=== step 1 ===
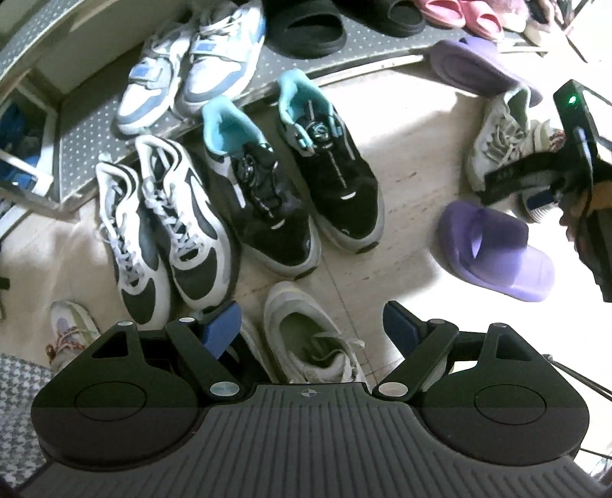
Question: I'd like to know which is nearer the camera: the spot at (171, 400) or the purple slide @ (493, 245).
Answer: the spot at (171, 400)

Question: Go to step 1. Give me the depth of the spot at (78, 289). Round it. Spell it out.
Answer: thirty-nine centimetres

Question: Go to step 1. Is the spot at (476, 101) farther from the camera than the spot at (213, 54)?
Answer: yes

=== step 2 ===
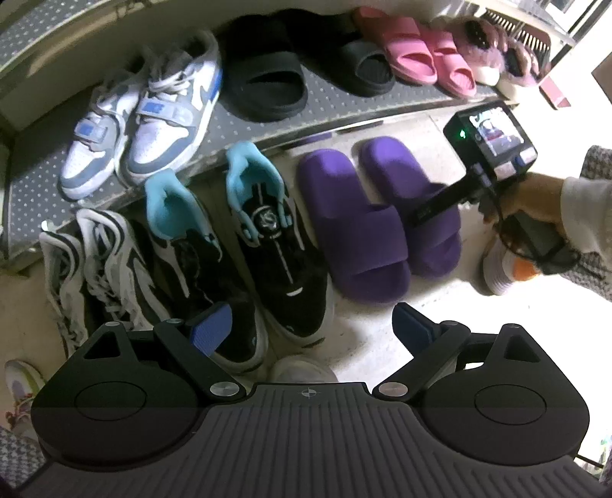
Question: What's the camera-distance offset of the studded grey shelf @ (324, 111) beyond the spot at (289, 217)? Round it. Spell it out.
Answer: ten centimetres

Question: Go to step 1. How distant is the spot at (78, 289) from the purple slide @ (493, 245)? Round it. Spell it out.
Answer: sixty-nine centimetres

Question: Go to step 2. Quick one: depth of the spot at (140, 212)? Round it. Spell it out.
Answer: thirty-six centimetres

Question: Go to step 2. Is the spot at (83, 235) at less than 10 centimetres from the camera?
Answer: no

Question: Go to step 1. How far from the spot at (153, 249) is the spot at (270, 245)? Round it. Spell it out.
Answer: seventeen centimetres

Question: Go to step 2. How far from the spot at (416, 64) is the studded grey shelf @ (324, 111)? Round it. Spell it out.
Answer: twenty-three centimetres

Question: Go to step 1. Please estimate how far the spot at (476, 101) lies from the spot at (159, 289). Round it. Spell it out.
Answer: sixty-three centimetres

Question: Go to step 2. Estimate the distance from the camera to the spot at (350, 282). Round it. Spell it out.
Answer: thirty-seven centimetres

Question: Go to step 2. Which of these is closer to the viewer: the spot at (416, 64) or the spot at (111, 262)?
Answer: the spot at (111, 262)

